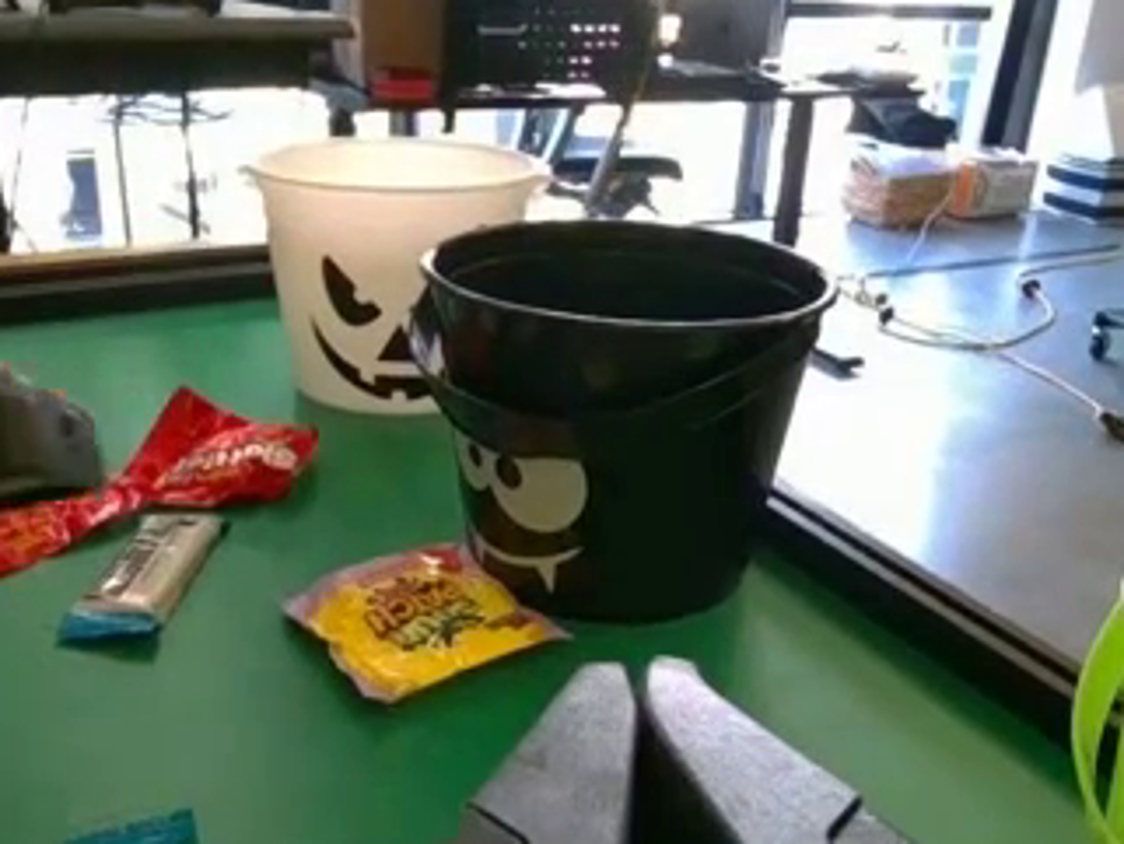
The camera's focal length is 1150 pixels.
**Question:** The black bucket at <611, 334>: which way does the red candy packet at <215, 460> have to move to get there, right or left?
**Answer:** Right.

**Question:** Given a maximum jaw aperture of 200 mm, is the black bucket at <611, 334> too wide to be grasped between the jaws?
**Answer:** No.

